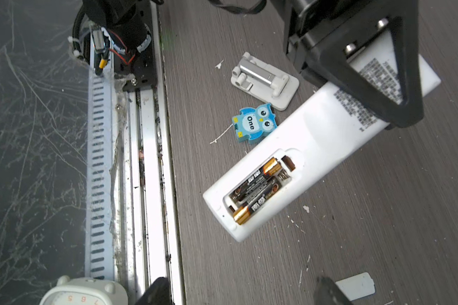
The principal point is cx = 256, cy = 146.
Q: If the gripper's fingertips are the origin and the axes are the camera's (x right, y down, z forward), what are the white remote control's coordinates in mm?
A: 53, -56, 75
